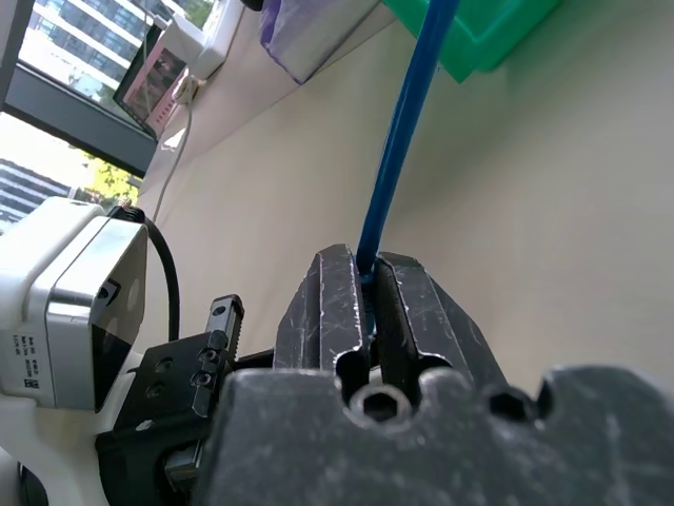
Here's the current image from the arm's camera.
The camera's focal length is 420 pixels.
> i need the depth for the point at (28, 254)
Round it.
~10 centimetres
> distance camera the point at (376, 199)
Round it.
~9 centimetres
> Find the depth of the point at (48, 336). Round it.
~9 centimetres
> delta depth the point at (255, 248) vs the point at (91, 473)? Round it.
~17 centimetres
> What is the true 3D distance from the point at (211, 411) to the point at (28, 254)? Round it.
~6 centimetres
